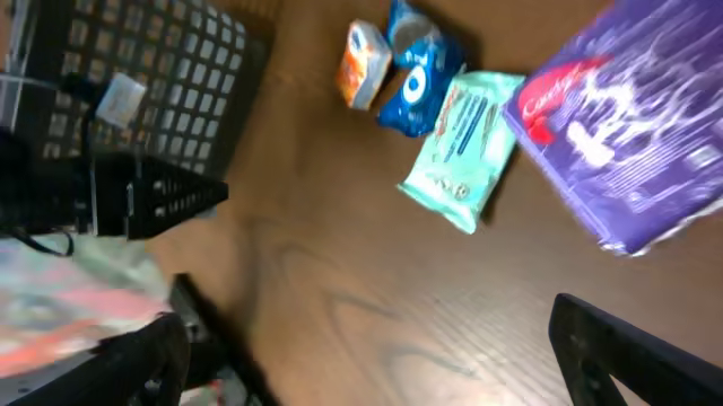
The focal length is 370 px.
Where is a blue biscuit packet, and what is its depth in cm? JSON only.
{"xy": [427, 52], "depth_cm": 30.1}
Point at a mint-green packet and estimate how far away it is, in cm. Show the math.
Location: (450, 182)
Opposite edges: (435, 211), (505, 73)
Apparent size = √((505 - 435)² + (211 - 73)²) = 155 px
Actual size ≈ 12.2 cm
Depth = focal length × actual size / apparent size = 370 × 12.2 / 155 = 29.1 cm
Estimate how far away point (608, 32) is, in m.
0.206
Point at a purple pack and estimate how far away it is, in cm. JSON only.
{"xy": [613, 113], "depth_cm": 19.8}
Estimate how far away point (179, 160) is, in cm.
54.8
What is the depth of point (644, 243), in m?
0.197
